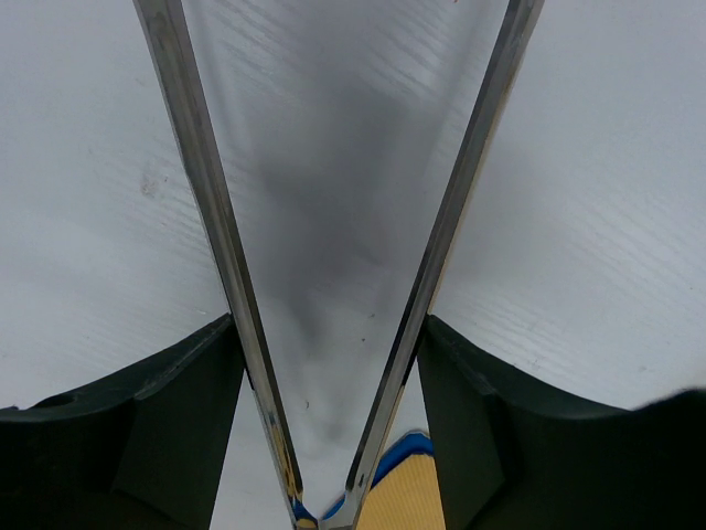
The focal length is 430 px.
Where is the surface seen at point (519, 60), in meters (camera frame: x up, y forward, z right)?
(0.065, 0.131, 0.052)

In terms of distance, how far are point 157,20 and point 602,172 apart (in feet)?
0.497

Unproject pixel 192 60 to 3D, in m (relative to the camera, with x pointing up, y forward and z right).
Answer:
(0.064, 0.129, -0.047)

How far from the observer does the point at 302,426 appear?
0.200 m

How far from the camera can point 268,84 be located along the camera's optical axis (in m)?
0.133

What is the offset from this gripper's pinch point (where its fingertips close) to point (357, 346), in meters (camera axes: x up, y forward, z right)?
(-0.014, 0.030, 0.009)

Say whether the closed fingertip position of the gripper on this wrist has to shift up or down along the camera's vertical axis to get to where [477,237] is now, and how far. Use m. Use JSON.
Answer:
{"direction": "up", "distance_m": 0.029}

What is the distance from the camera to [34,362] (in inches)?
7.05

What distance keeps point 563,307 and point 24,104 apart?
204 millimetres

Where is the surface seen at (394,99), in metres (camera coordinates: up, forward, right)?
(0.054, 0.136, 0.015)

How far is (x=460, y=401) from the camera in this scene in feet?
0.310

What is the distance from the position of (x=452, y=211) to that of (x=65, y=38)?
5.22 inches

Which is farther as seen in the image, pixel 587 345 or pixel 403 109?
pixel 587 345

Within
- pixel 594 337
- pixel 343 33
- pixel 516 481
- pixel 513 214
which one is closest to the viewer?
pixel 516 481

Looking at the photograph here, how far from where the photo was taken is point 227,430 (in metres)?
0.130

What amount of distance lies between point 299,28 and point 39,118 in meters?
0.088

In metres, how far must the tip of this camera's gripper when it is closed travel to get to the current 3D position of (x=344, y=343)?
0.032

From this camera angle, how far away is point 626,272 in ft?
0.550

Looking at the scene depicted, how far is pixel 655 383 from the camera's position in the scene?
0.638 ft

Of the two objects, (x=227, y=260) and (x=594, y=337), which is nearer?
(x=227, y=260)

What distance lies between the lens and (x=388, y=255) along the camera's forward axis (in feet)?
0.528

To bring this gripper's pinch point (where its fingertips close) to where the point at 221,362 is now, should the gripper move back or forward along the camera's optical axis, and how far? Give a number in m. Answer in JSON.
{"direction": "back", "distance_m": 0.027}

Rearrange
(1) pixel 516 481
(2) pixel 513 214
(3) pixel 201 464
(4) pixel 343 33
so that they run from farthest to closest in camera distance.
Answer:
(2) pixel 513 214
(4) pixel 343 33
(3) pixel 201 464
(1) pixel 516 481

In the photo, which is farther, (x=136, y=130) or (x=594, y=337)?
(x=594, y=337)

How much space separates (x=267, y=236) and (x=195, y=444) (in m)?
0.076

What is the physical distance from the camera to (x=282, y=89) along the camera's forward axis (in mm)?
134

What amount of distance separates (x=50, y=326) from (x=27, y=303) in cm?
1.2
